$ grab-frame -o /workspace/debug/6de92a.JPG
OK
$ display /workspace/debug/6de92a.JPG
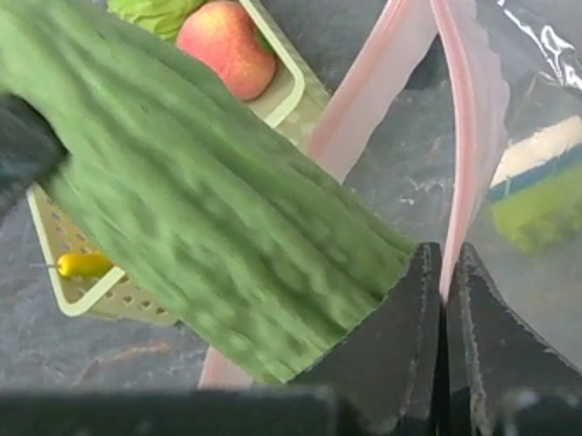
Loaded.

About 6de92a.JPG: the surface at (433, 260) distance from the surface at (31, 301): 0.583 m.
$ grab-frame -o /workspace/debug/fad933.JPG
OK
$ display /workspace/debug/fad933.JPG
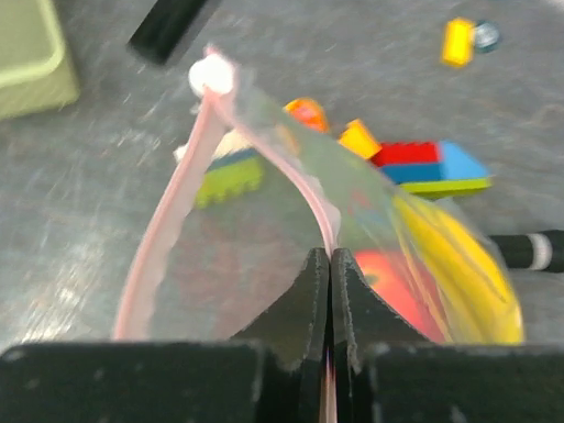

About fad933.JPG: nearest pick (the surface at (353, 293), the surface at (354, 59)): The surface at (353, 293).
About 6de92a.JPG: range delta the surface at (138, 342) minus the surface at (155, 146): 0.438 m.
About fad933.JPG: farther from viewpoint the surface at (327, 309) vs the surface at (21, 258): The surface at (21, 258).
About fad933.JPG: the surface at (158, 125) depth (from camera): 0.458 m.
